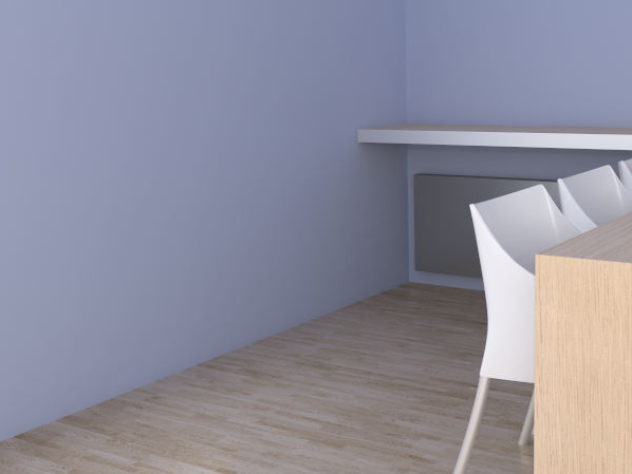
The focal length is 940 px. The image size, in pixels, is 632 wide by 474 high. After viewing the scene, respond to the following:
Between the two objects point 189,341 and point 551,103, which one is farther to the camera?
point 551,103

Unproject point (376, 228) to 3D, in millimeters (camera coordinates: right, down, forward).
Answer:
(305, -43, 4674)

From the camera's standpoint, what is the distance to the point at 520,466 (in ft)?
8.66

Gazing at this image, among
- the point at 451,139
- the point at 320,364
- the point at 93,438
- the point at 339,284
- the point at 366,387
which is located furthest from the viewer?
the point at 339,284

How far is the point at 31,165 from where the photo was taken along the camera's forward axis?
300 centimetres

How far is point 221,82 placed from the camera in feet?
12.0

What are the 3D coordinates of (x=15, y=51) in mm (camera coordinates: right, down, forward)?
(-914, -568, 2919)

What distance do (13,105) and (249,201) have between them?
3.84 ft

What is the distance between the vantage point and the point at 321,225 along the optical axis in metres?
4.29

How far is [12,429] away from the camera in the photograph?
119 inches

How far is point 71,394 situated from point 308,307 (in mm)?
1324

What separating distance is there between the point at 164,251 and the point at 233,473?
1073mm

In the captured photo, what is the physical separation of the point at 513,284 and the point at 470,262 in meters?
2.45

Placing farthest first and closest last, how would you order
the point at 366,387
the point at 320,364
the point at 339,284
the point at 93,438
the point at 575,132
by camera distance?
the point at 339,284 → the point at 575,132 → the point at 320,364 → the point at 366,387 → the point at 93,438

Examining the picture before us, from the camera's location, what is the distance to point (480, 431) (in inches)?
114

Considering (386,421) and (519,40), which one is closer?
(386,421)

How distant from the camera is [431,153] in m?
4.77

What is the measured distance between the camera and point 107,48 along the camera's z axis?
320 centimetres

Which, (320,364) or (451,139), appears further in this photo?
(451,139)

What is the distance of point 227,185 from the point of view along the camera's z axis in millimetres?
3749

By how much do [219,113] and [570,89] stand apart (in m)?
1.68

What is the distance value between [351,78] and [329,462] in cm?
218

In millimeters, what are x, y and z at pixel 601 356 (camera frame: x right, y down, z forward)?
(603, 252, 1948)
